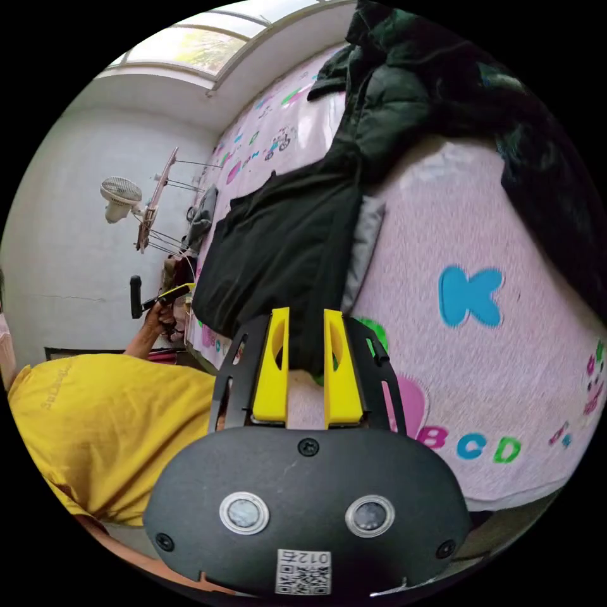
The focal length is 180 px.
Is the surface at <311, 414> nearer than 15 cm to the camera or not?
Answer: no
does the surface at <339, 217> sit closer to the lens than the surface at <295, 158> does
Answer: yes
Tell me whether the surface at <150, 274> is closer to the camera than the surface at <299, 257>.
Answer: no
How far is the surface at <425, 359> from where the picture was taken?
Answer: 21.2 cm
